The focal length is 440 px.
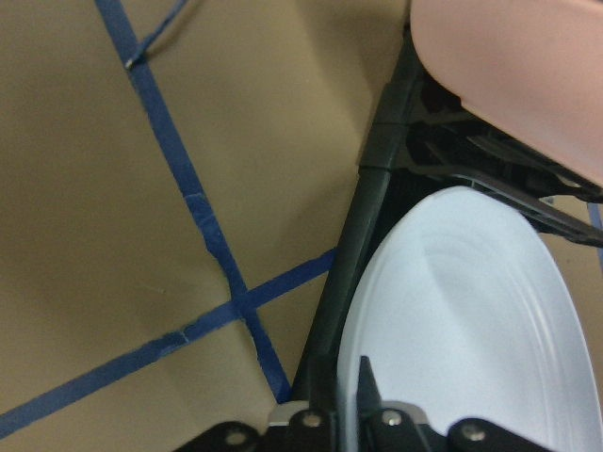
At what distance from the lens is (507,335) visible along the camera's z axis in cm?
23.1

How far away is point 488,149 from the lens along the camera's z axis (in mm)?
202

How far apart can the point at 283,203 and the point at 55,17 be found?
124mm

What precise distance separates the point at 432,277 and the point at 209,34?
0.509 ft

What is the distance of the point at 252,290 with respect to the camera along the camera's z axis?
0.217m

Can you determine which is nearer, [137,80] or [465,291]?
[137,80]

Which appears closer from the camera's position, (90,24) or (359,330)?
(359,330)

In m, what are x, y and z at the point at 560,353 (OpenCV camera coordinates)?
(0.136, 0.067, 0.232)

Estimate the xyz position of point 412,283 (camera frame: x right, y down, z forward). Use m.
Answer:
(0.052, 0.027, 0.209)

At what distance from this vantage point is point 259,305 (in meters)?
0.219

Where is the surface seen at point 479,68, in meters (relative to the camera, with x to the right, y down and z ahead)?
(0.054, -0.049, 0.135)

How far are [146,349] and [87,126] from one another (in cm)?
10.2

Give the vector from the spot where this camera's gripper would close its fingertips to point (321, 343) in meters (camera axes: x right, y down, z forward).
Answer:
(-0.004, 0.000, 0.056)

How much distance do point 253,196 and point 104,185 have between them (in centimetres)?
6.7

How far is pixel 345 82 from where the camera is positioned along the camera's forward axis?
0.738 feet

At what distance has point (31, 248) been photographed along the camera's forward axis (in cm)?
18.1

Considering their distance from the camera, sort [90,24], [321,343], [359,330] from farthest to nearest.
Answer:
[321,343], [90,24], [359,330]

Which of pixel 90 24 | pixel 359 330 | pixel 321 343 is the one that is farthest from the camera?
pixel 321 343

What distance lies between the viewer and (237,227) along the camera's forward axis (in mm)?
212

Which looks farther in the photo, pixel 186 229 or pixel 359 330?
pixel 186 229

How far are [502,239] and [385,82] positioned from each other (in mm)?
101

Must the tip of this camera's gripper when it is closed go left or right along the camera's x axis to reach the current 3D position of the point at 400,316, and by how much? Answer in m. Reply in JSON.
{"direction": "right", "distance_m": 0.034}

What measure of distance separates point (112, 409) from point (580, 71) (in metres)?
0.217

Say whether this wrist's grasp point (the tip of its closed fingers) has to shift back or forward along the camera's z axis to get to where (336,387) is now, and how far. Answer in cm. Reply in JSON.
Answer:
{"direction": "back", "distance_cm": 2.3}

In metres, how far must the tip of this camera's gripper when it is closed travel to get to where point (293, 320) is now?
0.069

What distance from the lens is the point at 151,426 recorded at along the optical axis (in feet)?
0.673

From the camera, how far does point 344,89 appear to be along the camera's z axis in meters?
0.225
